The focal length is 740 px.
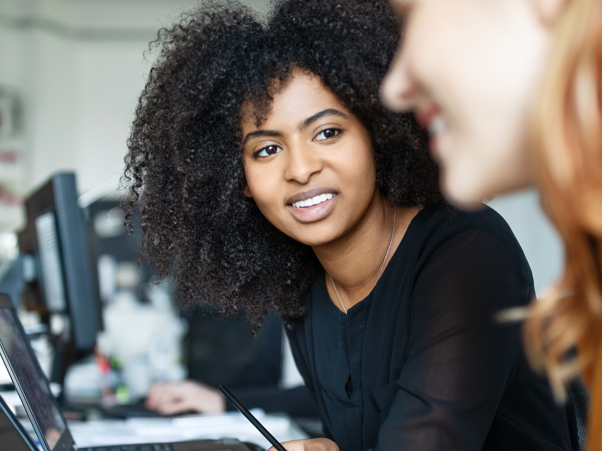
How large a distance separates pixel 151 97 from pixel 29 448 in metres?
0.68

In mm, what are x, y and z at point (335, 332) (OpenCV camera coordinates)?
(55, 168, 1168)

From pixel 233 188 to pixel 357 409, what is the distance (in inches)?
16.2

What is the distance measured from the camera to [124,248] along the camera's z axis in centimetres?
394

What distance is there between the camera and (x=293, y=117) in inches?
41.6

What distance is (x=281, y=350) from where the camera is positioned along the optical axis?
2557 mm

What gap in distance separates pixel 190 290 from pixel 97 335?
0.38m

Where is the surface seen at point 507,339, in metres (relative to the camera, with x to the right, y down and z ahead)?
(0.26, 0.14, 0.93)

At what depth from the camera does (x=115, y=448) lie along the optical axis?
1.08 m

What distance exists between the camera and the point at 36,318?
92.2 inches

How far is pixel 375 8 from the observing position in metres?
1.17

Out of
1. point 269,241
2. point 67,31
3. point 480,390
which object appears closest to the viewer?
point 480,390

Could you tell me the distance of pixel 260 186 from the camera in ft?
3.57

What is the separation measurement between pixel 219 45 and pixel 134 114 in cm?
23

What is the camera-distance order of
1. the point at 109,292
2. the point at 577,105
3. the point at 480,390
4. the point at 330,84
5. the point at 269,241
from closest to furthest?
1. the point at 577,105
2. the point at 480,390
3. the point at 330,84
4. the point at 269,241
5. the point at 109,292

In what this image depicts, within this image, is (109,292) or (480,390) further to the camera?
(109,292)

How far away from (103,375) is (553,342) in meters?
2.29

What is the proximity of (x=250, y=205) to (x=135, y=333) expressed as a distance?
274cm

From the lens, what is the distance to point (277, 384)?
2555 millimetres

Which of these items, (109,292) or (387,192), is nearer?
(387,192)

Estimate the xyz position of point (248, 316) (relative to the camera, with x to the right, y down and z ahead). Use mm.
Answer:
(-95, 165, 1350)

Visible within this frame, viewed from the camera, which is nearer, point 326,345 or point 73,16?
point 326,345

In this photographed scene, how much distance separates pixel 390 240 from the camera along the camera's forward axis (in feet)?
3.76
